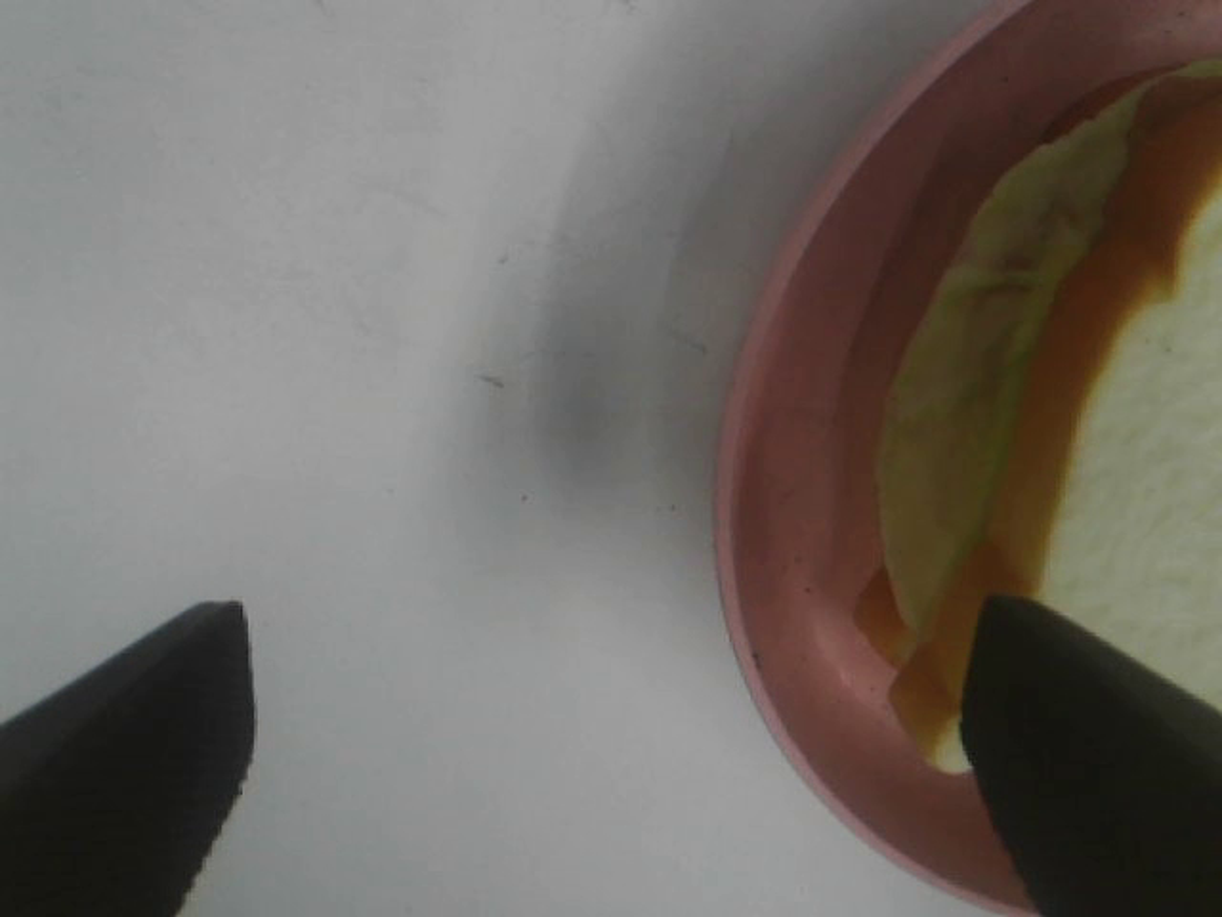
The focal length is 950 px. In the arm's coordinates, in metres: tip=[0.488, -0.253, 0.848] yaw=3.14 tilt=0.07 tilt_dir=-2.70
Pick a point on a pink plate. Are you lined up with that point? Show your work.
Pink plate: pixel (863, 258)
Spot straight below the gripper: (574, 418)
Error right in the picture ≈ 0.061 m
Error up in the picture ≈ 0.036 m
Picture right, in the arm's axes = (cos(yaw), sin(yaw)) = (cos(3.14), sin(3.14)) = (-1.000, 0.002)
Picture up, in the arm's axes = (-sin(yaw), cos(yaw)) = (-0.002, -1.000)
Move = error right × picture right + error up × picture up = 0.061 × (-1.000, 0.002) + 0.036 × (-0.002, -1.000) = (-0.061, -0.036) m
Goal = tip + move = (0.488, -0.253) + (-0.061, -0.036) = (0.427, -0.289) m
Distance to move = √((-0.061)² + (-0.036)²) = 0.071 m
Lined up (within 0.02 m)? 0.071 ≥ 0.02, so no
